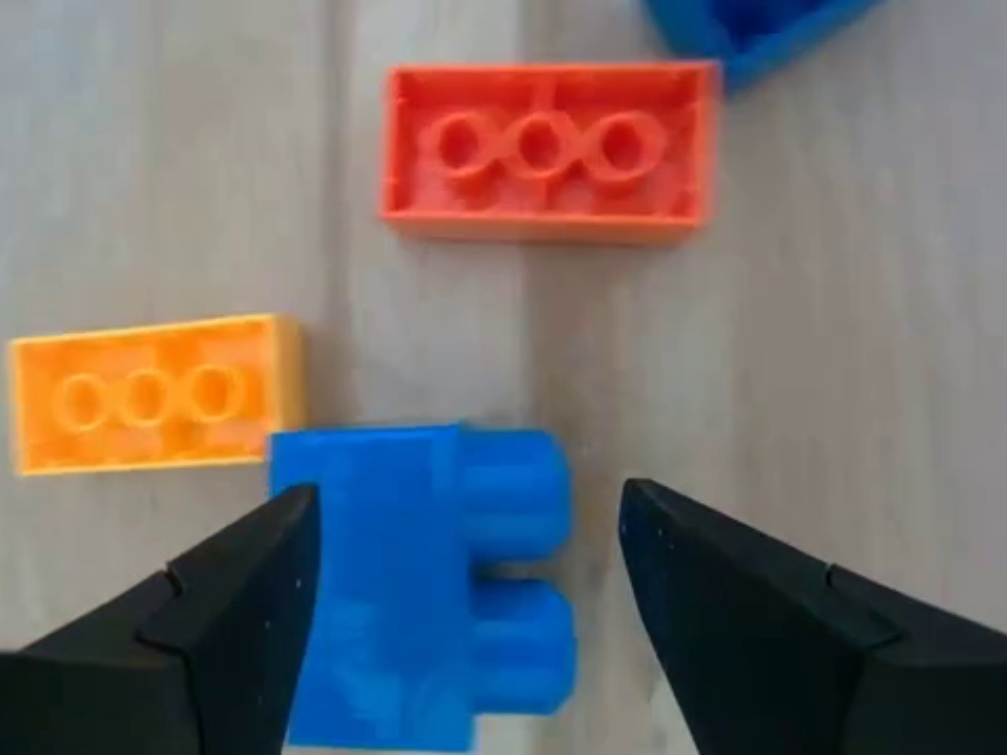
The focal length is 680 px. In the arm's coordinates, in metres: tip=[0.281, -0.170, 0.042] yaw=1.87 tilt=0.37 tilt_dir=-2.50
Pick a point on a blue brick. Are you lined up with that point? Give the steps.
Blue brick: at (431, 577)
Going straight down, the gripper lands at: (471, 484)
Gap right in the image ≈ -0.008 m
Gap up in the image ≈ -0.019 m
Image right, in the arm's axes = (cos(yaw), sin(yaw)) = (cos(1.87), sin(1.87)) = (-0.295, 0.956)
Image up, in the arm's axes = (-sin(yaw), cos(yaw)) = (-0.956, -0.295)
Move = gap right × image right + gap up × image up = -0.008 × (-0.295, 0.956) + (-0.019) × (-0.956, -0.295) = (0.021, -0.002) m
Target = tip + move = (0.281, -0.170) + (0.021, -0.002) = (0.302, -0.172) m
Distance to move = √(0.021² + (-0.002)²) = 0.021 m
Lined up (within 0.02 m)? 0.021 ≥ 0.02, so no
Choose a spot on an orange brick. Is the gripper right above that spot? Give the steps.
Orange brick: at (548, 145)
Going straight down, the gripper lands at: (471, 484)
Gap right in the image ≈ 0.015 m
Gap up in the image ≈ 0.066 m
Image right, in the arm's axes = (cos(yaw), sin(yaw)) = (cos(1.87), sin(1.87)) = (-0.295, 0.956)
Image up, in the arm's axes = (-sin(yaw), cos(yaw)) = (-0.956, -0.295)
Move = gap right × image right + gap up × image up = 0.015 × (-0.295, 0.956) + 0.066 × (-0.956, -0.295) = (-0.068, -0.005) m
Target = tip + move = (0.281, -0.170) + (-0.068, -0.005) = (0.213, -0.175) m
Distance to move = √((-0.068)² + (-0.005)²) = 0.068 m
Lined up (within 0.02 m)? 0.068 ≥ 0.02, so no
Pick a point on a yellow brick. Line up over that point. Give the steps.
Yellow brick: at (154, 393)
Going straight down, the gripper lands at: (471, 484)
Gap right in the image ≈ -0.072 m
Gap up in the image ≈ 0.017 m
Image right, in the arm's axes = (cos(yaw), sin(yaw)) = (cos(1.87), sin(1.87)) = (-0.295, 0.956)
Image up, in the arm's axes = (-sin(yaw), cos(yaw)) = (-0.956, -0.295)
Move = gap right × image right + gap up × image up = -0.072 × (-0.295, 0.956) + 0.017 × (-0.956, -0.295) = (0.005, -0.074) m
Target = tip + move = (0.281, -0.170) + (0.005, -0.074) = (0.286, -0.244) m
Distance to move = √(0.005² + (-0.074)²) = 0.074 m
Already lined up (within 0.02 m)? 0.074 ≥ 0.02, so no
